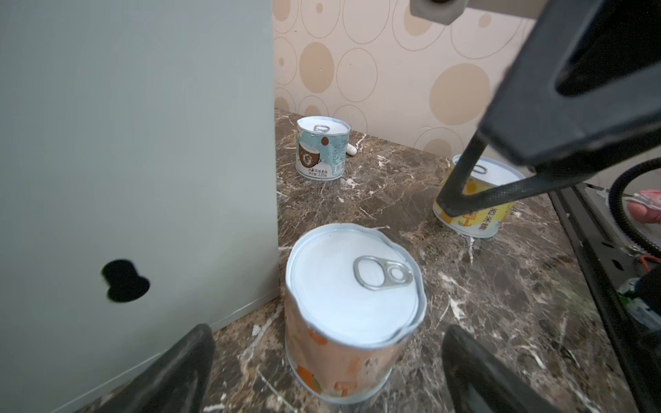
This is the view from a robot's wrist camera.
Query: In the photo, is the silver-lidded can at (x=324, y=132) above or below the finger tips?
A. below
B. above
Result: B.
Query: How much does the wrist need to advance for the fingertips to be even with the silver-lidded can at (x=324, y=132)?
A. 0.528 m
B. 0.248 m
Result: B.
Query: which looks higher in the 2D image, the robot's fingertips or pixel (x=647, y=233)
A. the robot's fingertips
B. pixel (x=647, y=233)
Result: B.
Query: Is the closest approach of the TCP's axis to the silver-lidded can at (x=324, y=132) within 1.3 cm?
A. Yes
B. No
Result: B.
